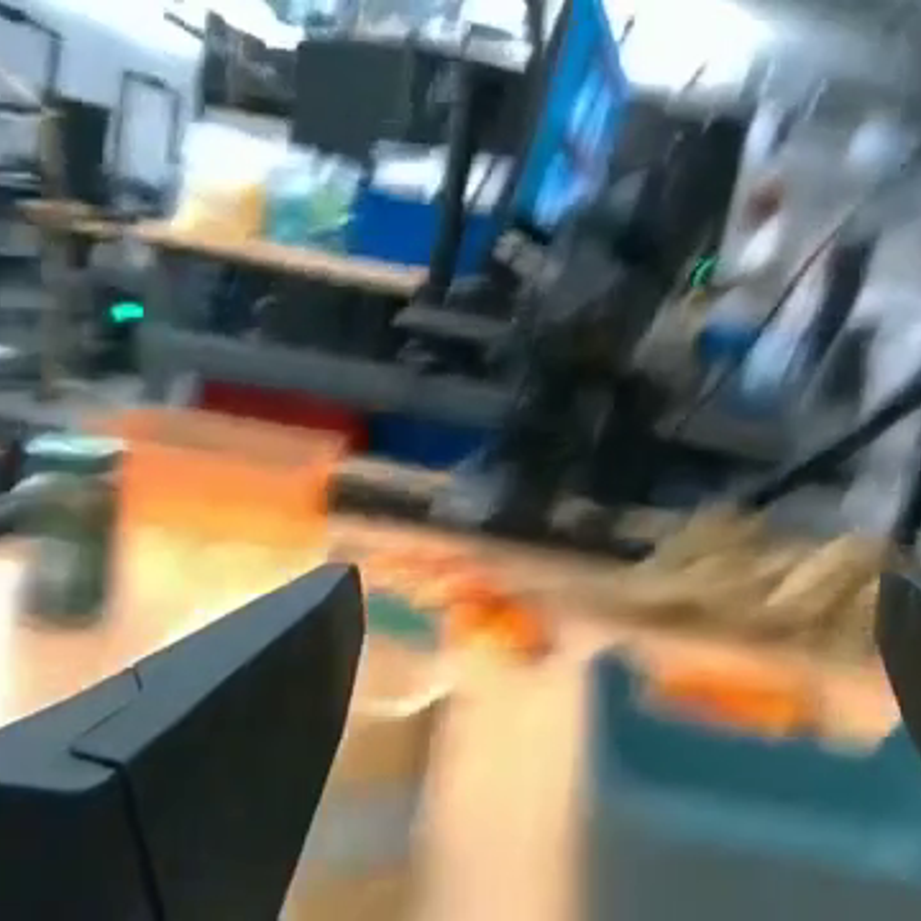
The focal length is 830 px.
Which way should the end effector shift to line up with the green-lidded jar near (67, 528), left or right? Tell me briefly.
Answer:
Left, no doubt.
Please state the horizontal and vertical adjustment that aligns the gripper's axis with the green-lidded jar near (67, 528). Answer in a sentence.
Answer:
Move the gripper 27.7cm left and 13.5cm down.
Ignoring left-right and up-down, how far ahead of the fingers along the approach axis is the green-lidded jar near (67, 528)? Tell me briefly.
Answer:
32.7cm from the fingertips.
